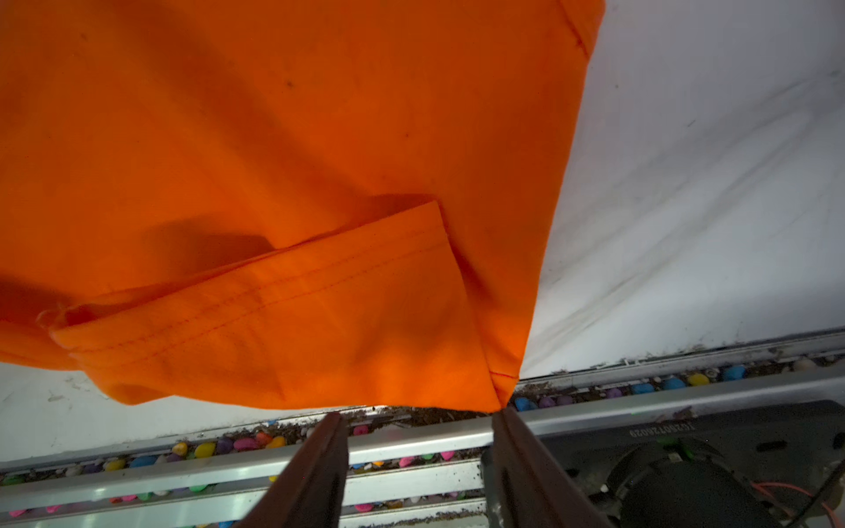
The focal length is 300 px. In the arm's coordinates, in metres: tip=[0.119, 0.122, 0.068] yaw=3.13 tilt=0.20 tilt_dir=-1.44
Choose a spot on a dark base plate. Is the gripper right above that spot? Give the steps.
Dark base plate: at (731, 425)
Going straight down, the gripper lands at: (422, 341)
Gap right in the image ≈ 0.171 m
Gap up in the image ≈ -0.051 m
Image right, in the arm's axes = (cos(yaw), sin(yaw)) = (cos(3.13), sin(3.13)) = (-1.000, 0.012)
Image up, in the arm's axes = (-sin(yaw), cos(yaw)) = (-0.012, -1.000)
Move = gap right · image right + gap up · image up = 0.171 · (-1.000, 0.012) + (-0.051) · (-0.012, -1.000) = (-0.170, 0.053) m
Target = tip + move = (0.119, 0.122) + (-0.170, 0.053) = (-0.051, 0.175) m
Length of the move = √((-0.170)² + 0.053²) = 0.178 m
Lined up (within 0.02 m)? 0.178 ≥ 0.02, so no
